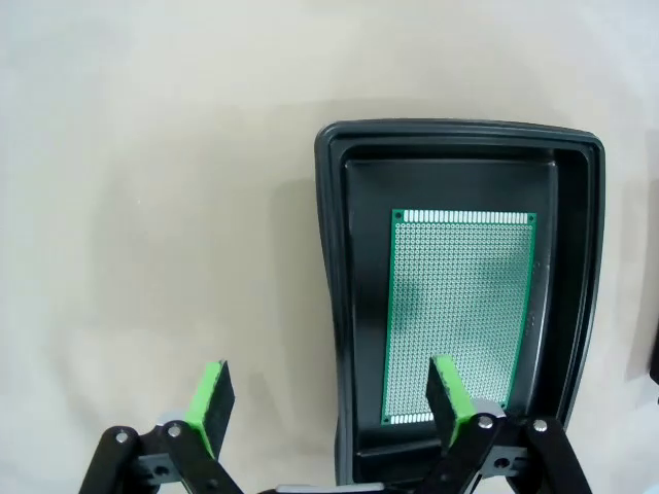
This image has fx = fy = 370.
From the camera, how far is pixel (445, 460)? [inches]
3.3 in
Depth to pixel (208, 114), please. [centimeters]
15.8 cm
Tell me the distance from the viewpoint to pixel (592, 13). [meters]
0.159 m
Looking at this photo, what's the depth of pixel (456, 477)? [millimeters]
76 mm
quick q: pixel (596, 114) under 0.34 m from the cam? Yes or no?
Yes
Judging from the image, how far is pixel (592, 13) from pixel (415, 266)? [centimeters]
20.6 cm
